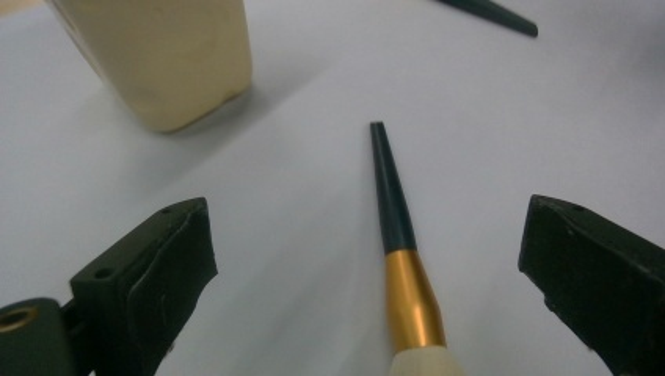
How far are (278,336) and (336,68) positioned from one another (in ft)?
0.617

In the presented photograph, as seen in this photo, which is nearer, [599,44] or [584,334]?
[584,334]

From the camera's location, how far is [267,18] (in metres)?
0.279

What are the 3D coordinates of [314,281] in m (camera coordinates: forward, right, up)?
(0.176, -0.010, -0.048)

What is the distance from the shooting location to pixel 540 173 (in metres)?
0.221

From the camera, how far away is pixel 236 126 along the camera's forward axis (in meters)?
0.223

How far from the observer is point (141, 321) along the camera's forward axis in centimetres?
6.2

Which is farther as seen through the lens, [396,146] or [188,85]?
[396,146]

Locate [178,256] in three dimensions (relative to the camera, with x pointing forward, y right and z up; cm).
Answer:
(7.3, -3.3, -1.5)

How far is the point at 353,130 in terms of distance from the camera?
0.746 feet

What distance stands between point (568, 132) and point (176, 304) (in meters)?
0.270

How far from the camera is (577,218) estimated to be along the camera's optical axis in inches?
2.98

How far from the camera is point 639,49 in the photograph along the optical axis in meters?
0.292

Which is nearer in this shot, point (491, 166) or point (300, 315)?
point (300, 315)

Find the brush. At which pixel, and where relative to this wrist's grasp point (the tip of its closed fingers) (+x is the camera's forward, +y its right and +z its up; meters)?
(408, 289), offset (0.042, 0.025, -0.039)

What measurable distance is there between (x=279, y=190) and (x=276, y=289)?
0.189 feet

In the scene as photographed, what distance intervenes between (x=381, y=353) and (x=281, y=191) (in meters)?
0.101

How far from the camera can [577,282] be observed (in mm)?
74
